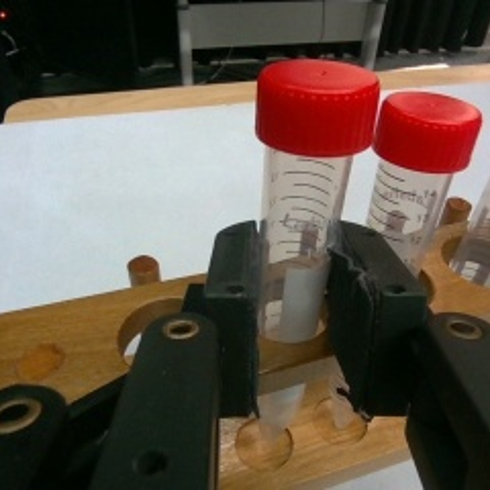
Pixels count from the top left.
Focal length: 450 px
Q1. How wide do my fingers need to spread to hold the red cap @ <317, 96>?
A1. approx. 2 centimetres

